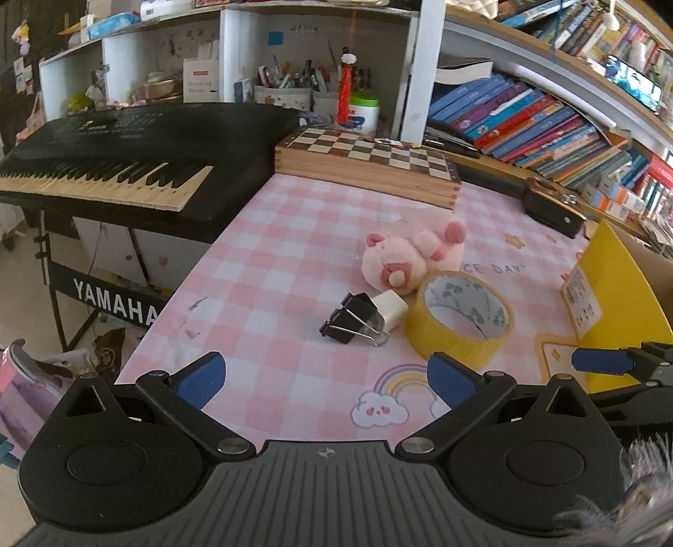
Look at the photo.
**depth check: point x=568, y=327 beyond point x=276, y=38? True or false?**
False.

**Point x=227, y=24 or point x=137, y=333: which one is nearer the camera? Answer in a sentence.**
I'd say point x=227, y=24.

**Find the depth of point x=354, y=48. Give it in inches. Tell me briefly.**
Depth: 24.6 inches.

**Say how far point x=137, y=333 is from point x=164, y=81. Give it in inches. Tell me briefly.**
About 30.6 inches.

**what depth is point x=511, y=236 at
Give it in inches. Answer in a sentence.**
That's 16.2 inches.

**I want to know how far point x=164, y=81 is from the camera. Give it in inches. Answer in a sentence.**
Its depth is about 25.3 inches.

